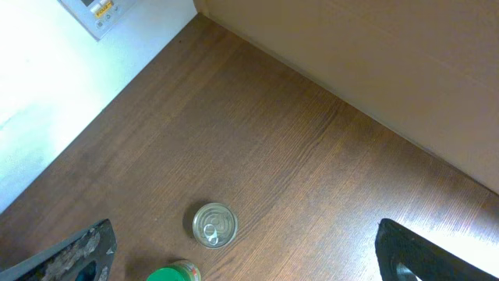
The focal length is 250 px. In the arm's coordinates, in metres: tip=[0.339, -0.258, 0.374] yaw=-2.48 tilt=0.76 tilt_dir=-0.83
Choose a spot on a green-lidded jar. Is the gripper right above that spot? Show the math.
Green-lidded jar: pixel (182, 269)
Spot straight below the gripper: (264, 227)
Offset right in the picture ≈ -0.125 m
Offset up in the picture ≈ -0.063 m
Picture right, in the arm's axes = (cos(yaw), sin(yaw)) = (cos(-2.48), sin(-2.48)) = (-0.789, -0.614)
Picture up, in the arm's axes = (-sin(yaw), cos(yaw)) = (0.614, -0.789)
Move = offset right × picture right + offset up × picture up = -0.125 × (-0.789, -0.614) + (-0.063) × (0.614, -0.789) = (0.060, 0.126) m
Goal = tip + move = (0.339, -0.258) + (0.060, 0.126) = (0.399, -0.132) m
Distance to move = √(0.060² + 0.126²) = 0.140 m
Lined up (within 0.02 m)? 0.140 ≥ 0.02, so no
